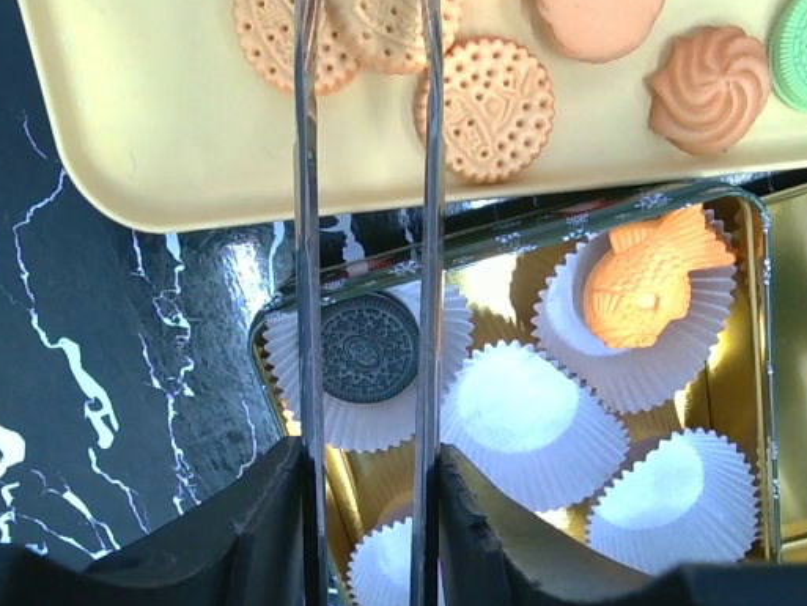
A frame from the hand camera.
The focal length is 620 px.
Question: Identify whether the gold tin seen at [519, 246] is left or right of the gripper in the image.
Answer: right

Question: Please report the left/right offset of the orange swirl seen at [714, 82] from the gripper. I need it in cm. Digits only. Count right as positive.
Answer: 11.5

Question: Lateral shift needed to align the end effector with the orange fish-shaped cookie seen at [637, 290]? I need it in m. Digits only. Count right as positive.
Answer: 0.094

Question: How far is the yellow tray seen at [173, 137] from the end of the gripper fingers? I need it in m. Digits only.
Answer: 0.152

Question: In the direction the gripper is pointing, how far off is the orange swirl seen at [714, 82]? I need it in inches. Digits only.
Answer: 5.1

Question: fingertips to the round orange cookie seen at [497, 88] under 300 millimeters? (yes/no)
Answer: yes

